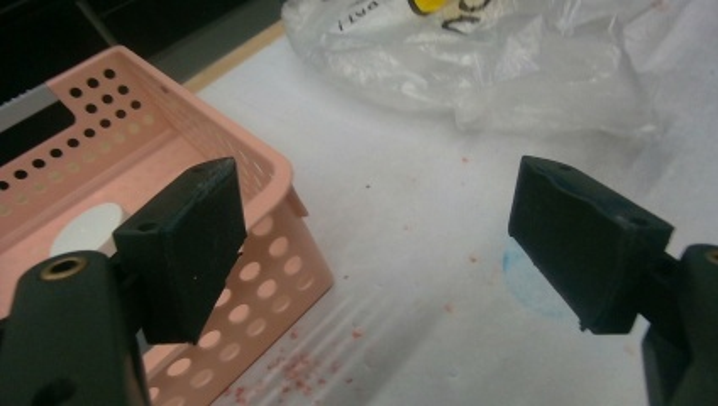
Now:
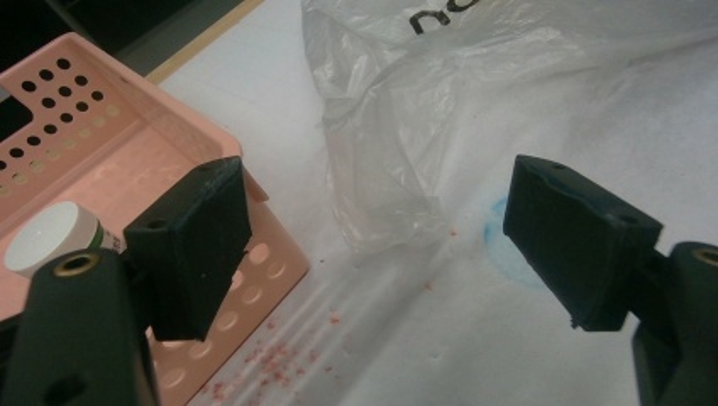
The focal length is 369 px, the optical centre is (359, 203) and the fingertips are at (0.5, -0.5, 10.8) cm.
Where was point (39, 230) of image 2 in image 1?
[83, 228]
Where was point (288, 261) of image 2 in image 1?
[316, 274]
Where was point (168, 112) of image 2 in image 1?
[205, 120]
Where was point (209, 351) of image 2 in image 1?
[236, 355]
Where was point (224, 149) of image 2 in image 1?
[273, 165]
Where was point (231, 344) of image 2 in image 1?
[257, 350]
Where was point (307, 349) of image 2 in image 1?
[329, 360]
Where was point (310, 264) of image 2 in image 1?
[335, 279]
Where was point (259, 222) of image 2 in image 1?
[296, 236]
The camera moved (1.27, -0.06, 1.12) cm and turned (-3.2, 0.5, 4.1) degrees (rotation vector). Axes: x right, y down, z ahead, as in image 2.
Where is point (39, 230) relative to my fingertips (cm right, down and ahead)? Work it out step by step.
Match in image 1: (83, 228)
Lens distortion: small
With the camera's turn undone = (83, 228) rotated by (3.2, -0.5, -4.1) degrees = (81, 227)
Parallax in x = 81 - 39 = 42 px
Pixels from centre = 81 - 359 = -278 px
Depth = (focal length × move right - pixels from centre × move ahead) / parallax = (369 × 1.27 - (-278) × 1.12) / 42 = (468.63 - (-311.36)) / 42 = 779.99 / 42 = 18.6 cm
Right of the camera ≈ -16.3 cm
Down from the camera ≈ 1.4 cm
From the fingertips = (right, down, depth) - fingertips = (-16.3, 1.4, 18.6) - (0.5, -0.5, 10.8) = (-16.8, 1.9, 7.8) cm
Between the fingers? no
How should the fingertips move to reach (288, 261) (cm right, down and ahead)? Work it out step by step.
Match in image 1: (316, 274)
Lens distortion: small
With the camera's turn undone = (316, 274) rotated by (3.2, -0.5, -4.1) degrees = (318, 256)
Parallax in x = 318 - 288 = 30 px
Pixels from centre = 318 - 359 = -41 px
Depth = (focal length × move right - pixels from centre × move ahead) / parallax = (369 × 1.27 - (-41) × 1.12) / 30 = (468.63 - (-45.92)) / 30 = 514.55 / 30 = 17.2 cm
Right of the camera = (x - centre x) × depth / focal length = (288 - 359) × 17.2 / 369 = -3.3 cm
Down from the camera = (y - centre y) × depth / focal length = (261 - 203) × 17.2 / 369 = 2.7 cm
From the fingertips = (right, down, depth) - fingertips = (-3.3, 2.7, 17.2) - (0.5, -0.5, 10.8) = (-3.8, 3.2, 6.4) cm
Between the fingers? no
